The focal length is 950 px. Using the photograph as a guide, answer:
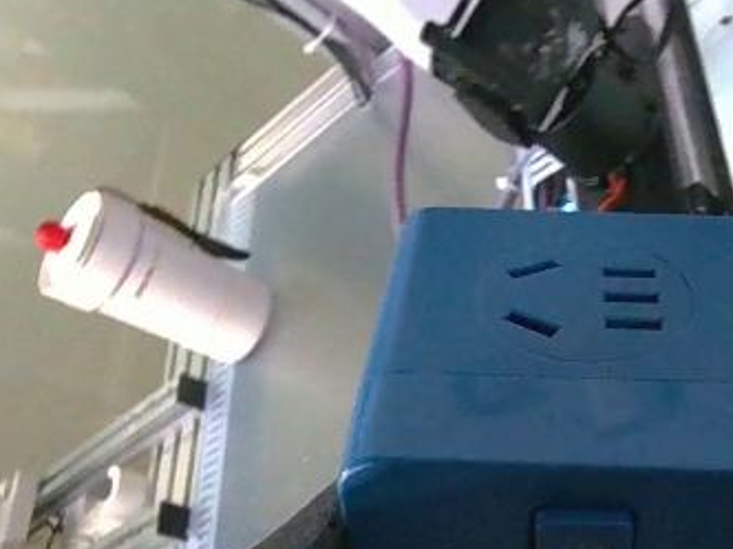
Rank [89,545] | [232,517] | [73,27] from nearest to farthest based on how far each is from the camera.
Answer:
[232,517], [89,545], [73,27]

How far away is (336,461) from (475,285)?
565mm

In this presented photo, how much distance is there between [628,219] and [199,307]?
0.698 meters

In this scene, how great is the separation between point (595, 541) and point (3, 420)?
1723 millimetres

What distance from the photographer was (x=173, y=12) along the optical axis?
50.19 inches

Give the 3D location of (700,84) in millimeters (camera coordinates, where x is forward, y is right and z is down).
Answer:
(563, 203, -117)

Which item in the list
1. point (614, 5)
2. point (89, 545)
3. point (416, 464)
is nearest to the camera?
point (416, 464)

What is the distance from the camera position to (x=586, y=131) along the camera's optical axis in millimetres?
540

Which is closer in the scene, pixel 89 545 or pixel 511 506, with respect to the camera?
pixel 511 506

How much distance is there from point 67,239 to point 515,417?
724 millimetres

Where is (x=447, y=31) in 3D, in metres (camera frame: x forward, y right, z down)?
(0.497, 0.043, -0.122)

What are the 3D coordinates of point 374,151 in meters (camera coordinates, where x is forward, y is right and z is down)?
(0.847, 0.012, -0.104)

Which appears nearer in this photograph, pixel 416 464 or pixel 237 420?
pixel 416 464

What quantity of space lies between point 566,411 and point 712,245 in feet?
0.144

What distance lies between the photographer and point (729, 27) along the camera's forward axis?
22.16 inches

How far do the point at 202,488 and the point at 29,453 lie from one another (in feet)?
3.462

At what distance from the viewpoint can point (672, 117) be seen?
1.833ft

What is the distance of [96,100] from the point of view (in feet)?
4.411

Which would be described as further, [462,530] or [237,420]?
[237,420]

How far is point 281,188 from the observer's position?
3.141 feet

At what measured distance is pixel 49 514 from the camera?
994 mm

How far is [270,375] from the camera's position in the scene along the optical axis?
0.813 metres

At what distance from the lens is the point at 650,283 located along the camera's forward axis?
5.19 inches
